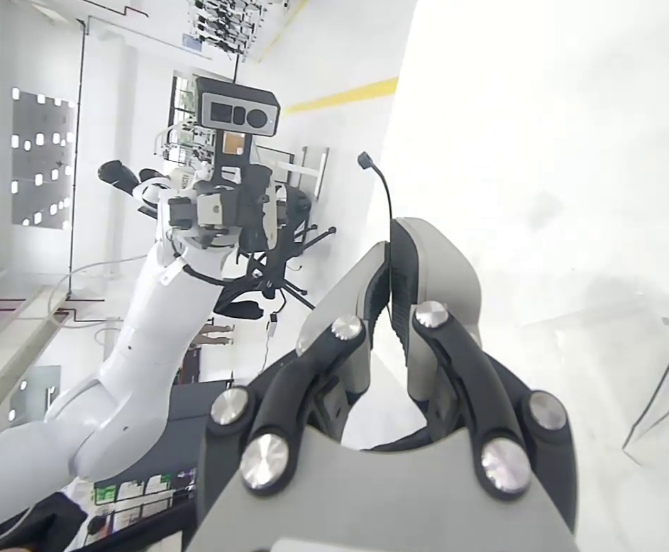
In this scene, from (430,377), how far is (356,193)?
2153 mm

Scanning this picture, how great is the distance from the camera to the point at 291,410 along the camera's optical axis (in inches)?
2.86

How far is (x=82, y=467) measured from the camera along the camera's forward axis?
45.6 centimetres

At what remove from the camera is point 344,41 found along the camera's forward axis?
2510 millimetres

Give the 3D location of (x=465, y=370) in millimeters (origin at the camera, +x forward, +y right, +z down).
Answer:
(73, 32, 22)

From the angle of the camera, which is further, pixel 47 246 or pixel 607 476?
pixel 47 246

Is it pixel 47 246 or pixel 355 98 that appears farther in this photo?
pixel 47 246

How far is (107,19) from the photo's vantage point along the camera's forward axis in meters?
5.259

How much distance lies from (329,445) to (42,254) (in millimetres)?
8172

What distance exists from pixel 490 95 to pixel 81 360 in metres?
7.846

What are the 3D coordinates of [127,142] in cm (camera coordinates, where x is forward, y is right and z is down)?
(606.7, -357.2, -243.0)

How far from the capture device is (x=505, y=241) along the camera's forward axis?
0.284m

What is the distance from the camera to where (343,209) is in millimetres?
2311

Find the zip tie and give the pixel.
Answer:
(389, 197)

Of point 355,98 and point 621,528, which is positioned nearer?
point 621,528

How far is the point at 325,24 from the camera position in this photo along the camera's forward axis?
9.847ft

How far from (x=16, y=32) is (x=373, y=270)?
25.561ft

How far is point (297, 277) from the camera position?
3.140m
